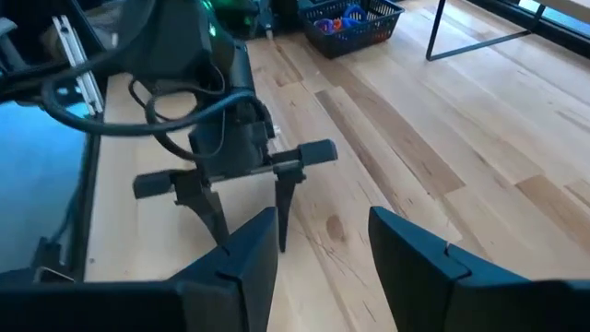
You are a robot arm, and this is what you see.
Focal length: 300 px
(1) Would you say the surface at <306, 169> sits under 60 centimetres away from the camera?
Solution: yes
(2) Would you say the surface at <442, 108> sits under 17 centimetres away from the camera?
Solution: no
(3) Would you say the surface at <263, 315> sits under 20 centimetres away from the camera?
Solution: yes
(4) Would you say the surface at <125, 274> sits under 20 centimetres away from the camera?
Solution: no
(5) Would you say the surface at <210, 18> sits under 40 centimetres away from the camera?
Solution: yes
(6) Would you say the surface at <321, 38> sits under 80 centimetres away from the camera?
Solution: yes
